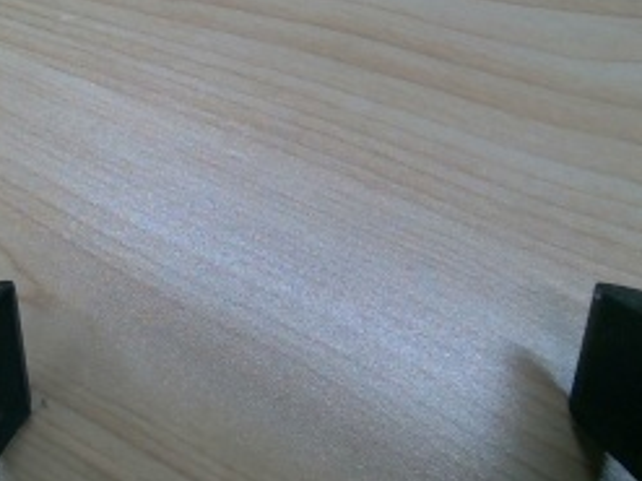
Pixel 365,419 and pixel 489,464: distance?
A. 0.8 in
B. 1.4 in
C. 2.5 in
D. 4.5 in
A
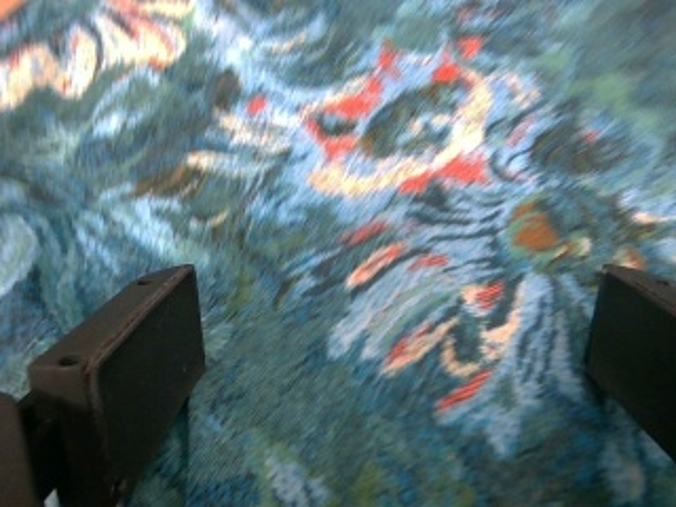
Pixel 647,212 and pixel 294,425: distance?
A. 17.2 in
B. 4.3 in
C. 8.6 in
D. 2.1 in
B
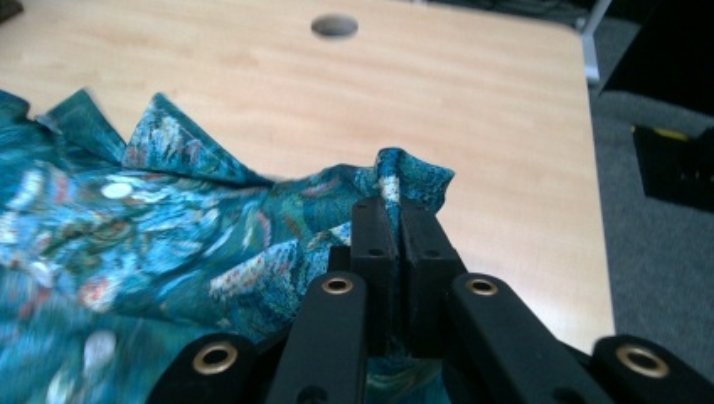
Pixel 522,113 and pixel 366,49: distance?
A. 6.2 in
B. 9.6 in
A
